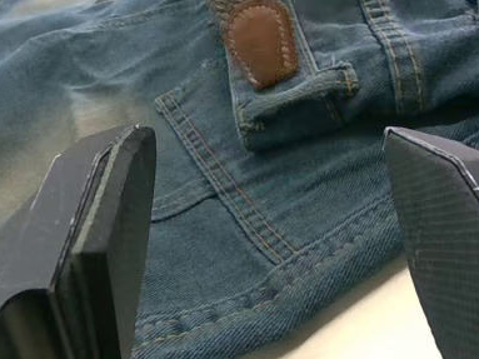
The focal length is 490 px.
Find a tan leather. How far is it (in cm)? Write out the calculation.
Position in the image: (258, 39)
Edge pixels: (247, 1), (274, 83)
Size in pixels = √((274 - 247)² + (83 - 1)²) = 86 px
Physical size ≈ 4.3 cm
Distance = focal length × physical size / size in pixels = 490 × 4.3 / 86 = 24.5 cm
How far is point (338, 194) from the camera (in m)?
0.194
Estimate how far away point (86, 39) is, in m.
0.352
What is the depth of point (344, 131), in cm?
22.0
